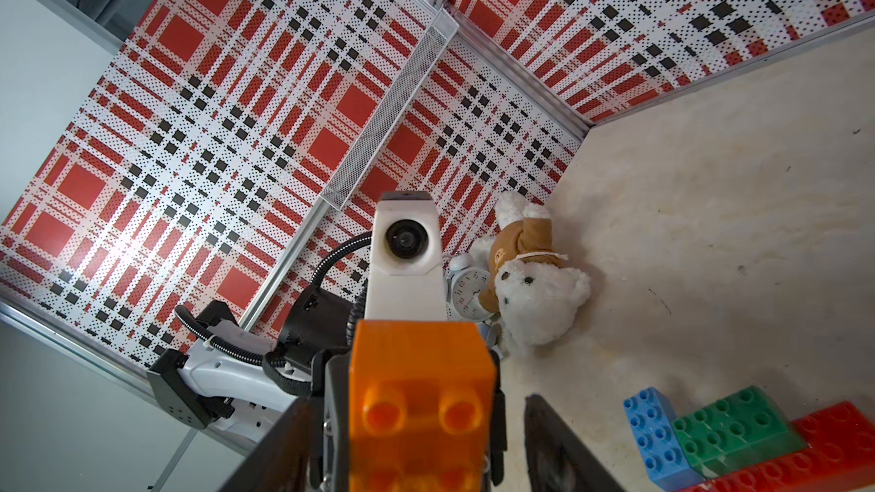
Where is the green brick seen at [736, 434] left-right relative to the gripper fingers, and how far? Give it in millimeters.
Right: 220 mm
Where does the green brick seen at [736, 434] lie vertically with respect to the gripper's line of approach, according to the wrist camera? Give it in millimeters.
Down: 125 mm
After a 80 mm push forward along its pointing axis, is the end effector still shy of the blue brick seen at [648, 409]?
Yep
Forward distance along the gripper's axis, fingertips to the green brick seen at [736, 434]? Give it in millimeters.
80 mm
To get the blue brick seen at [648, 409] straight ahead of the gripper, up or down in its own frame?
Down
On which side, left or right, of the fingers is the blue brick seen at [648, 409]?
Right
